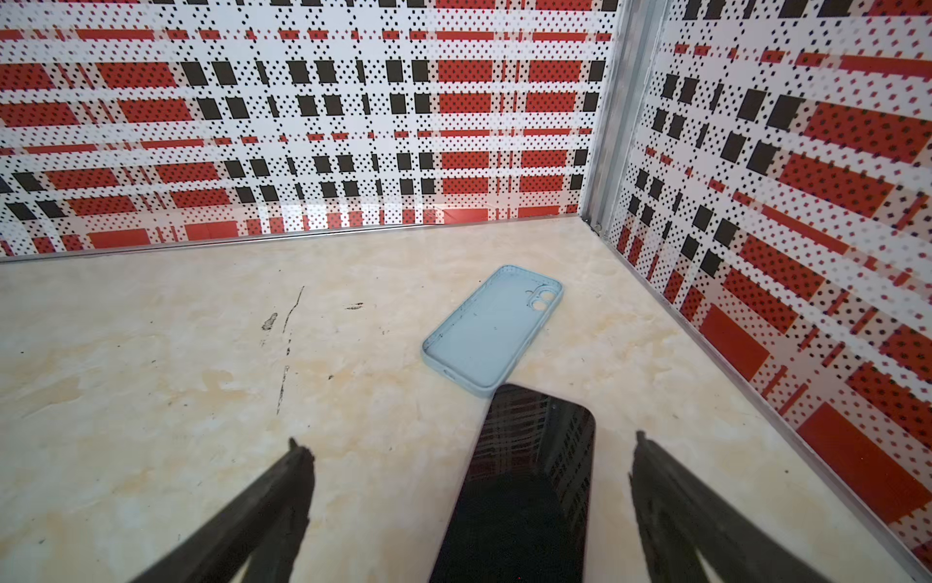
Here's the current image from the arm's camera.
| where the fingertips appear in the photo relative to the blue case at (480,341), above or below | Below. |
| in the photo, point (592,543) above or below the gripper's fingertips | Below. |
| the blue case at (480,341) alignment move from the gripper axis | 1.0 centimeters right, then 8.2 centimeters down. |
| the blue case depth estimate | 28.6 centimeters. |
